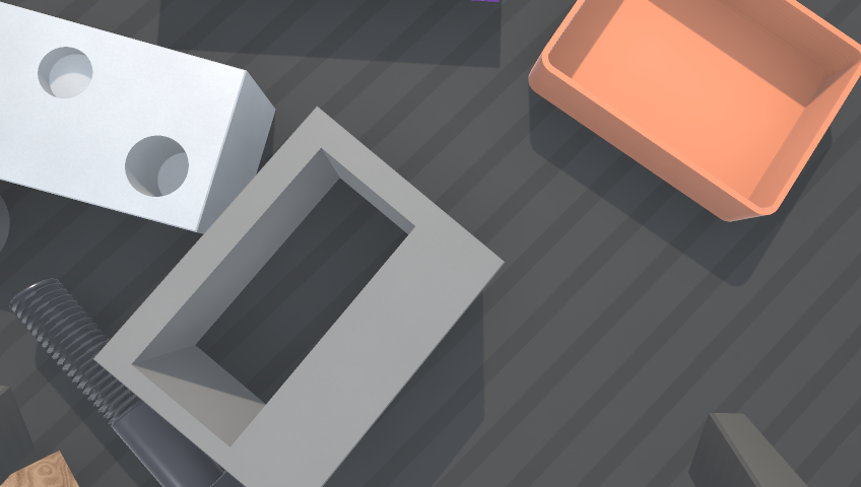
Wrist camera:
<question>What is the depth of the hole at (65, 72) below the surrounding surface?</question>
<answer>approximately 0.6 centimeters</answer>
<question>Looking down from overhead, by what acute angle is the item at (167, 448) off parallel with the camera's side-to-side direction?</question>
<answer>approximately 49°</answer>
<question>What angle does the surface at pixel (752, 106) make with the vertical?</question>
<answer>approximately 90°</answer>
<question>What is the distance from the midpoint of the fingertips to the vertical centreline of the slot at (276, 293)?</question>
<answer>approximately 4.2 centimeters</answer>
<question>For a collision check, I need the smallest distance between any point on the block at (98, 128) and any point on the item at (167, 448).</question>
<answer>approximately 3.4 centimeters</answer>
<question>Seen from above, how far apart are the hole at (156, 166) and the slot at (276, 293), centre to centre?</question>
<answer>approximately 6.6 centimeters</answer>
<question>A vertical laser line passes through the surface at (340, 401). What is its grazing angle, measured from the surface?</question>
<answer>approximately 90°</answer>
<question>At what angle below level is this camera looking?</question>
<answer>approximately 85°</answer>
